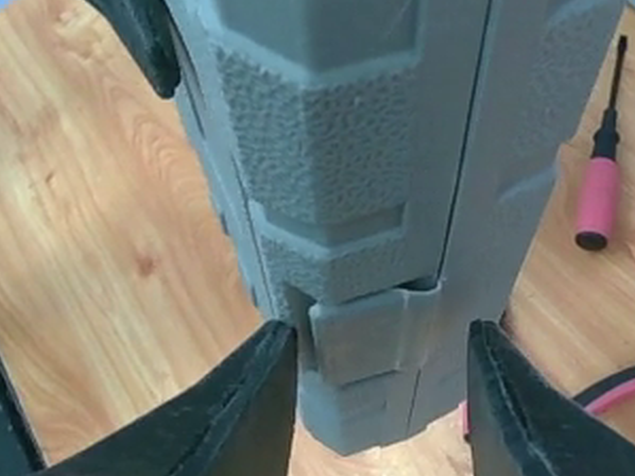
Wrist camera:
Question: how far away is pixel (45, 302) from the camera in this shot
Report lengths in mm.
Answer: ~597 mm

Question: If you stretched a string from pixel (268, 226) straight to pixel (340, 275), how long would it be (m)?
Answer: ~0.013 m

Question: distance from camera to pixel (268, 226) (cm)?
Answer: ~11.4 cm

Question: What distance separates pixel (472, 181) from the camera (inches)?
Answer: ~4.3 in

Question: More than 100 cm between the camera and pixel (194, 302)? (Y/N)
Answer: N

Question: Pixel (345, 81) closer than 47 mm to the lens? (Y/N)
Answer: N

